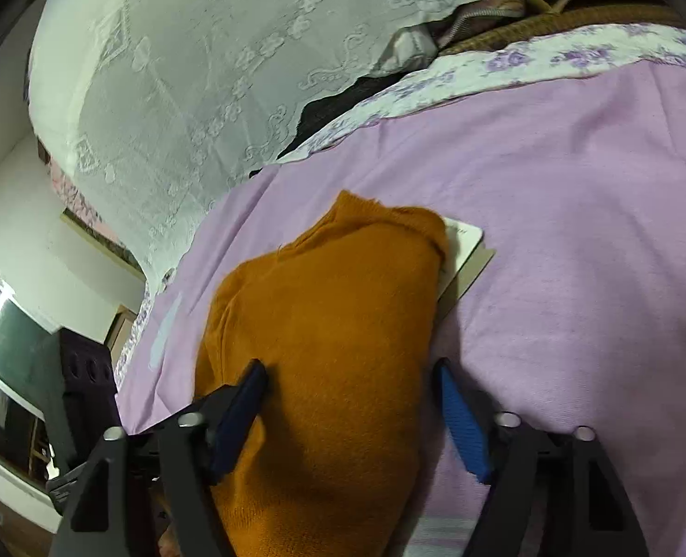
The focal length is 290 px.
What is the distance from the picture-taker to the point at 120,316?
1.297 m

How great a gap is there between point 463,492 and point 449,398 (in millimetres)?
39

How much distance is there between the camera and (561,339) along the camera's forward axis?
0.081 metres

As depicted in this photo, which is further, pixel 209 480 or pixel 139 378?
pixel 139 378

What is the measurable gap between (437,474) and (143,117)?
0.796m

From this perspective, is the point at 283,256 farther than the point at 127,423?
No

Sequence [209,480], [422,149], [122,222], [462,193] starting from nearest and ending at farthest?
[209,480] < [462,193] < [422,149] < [122,222]

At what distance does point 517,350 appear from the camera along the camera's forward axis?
92 millimetres

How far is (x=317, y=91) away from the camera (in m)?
0.418

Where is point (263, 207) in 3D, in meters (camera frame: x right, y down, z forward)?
(-0.111, -0.099, 0.377)

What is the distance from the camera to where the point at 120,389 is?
0.607 metres

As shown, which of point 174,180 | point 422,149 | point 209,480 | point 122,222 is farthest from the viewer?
point 122,222

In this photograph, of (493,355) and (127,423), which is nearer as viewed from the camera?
(493,355)

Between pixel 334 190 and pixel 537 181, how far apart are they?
174mm

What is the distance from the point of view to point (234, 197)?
1.604ft

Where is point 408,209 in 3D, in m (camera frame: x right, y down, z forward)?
(0.033, -0.036, 0.141)

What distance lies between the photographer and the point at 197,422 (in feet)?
0.221

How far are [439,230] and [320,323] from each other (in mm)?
72

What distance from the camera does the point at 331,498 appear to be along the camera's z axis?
74mm

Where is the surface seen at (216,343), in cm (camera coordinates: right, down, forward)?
(-7.6, 3.9, 15.7)

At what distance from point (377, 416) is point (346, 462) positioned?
0.019 meters

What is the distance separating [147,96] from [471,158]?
0.683 m

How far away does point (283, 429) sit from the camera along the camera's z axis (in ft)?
0.305
